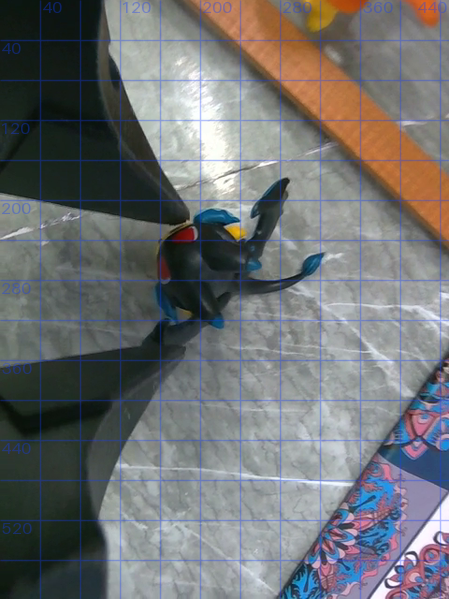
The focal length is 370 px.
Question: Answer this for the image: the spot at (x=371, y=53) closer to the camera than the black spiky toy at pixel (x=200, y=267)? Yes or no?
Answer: No

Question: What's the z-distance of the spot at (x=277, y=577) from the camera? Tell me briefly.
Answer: The camera is 0.219 m from the spot at (x=277, y=577).

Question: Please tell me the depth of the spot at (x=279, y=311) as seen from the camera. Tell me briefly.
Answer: Looks like 0.192 m.

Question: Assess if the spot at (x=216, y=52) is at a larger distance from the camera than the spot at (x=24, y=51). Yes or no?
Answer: Yes

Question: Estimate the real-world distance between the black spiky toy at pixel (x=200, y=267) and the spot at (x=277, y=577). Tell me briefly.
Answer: 0.203 m

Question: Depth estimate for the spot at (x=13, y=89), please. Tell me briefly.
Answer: Approximately 0.062 m.

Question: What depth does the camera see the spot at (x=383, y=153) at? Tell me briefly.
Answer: The spot at (x=383, y=153) sits about 0.158 m away.

